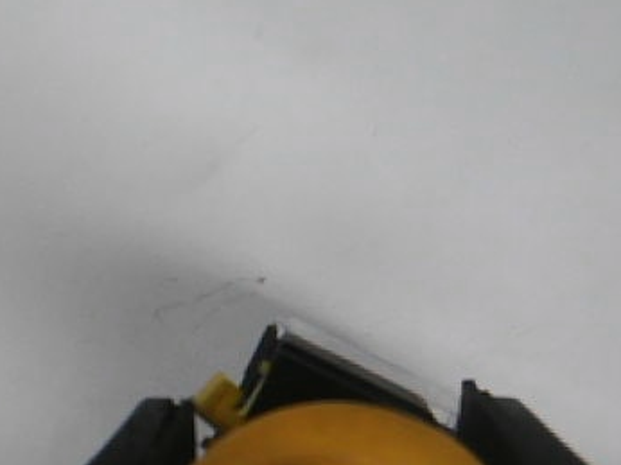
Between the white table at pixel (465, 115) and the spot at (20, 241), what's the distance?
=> 9.8 cm
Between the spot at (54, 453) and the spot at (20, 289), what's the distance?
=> 3.4 cm
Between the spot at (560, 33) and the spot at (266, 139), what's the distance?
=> 7.0 cm
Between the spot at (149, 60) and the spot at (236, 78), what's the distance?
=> 1.8 cm
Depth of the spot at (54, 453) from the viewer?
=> 18.2 cm
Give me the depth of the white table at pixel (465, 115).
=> 19.4 cm
